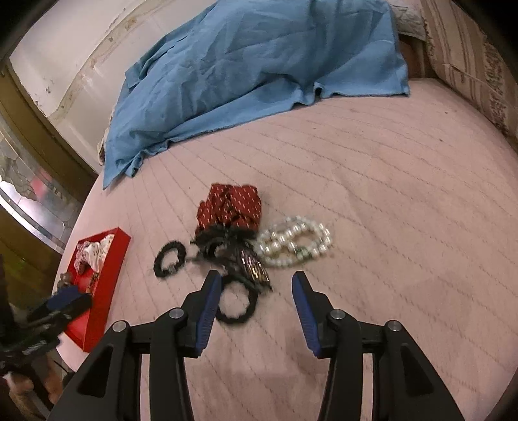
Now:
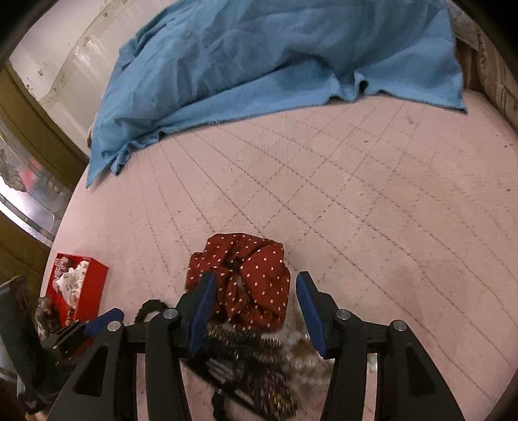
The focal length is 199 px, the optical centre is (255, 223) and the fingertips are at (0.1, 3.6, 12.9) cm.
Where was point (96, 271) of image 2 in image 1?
[121, 239]
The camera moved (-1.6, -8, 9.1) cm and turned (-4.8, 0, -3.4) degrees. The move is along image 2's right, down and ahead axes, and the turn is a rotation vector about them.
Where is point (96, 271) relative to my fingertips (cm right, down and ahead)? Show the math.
Same point in image 1: (121, 239)
Lens distortion: too large to triangulate
Estimated depth ≈ 21.1 cm
Right of the camera ≈ -22.8 cm
Down from the camera ≈ 6.9 cm
Offset = (right, down, depth) - fingertips = (-22.8, 6.9, 21.1) - (0.1, 3.6, 12.9) = (-22.9, 3.3, 8.2) cm
If I closed now, would that point be between the fingertips? no
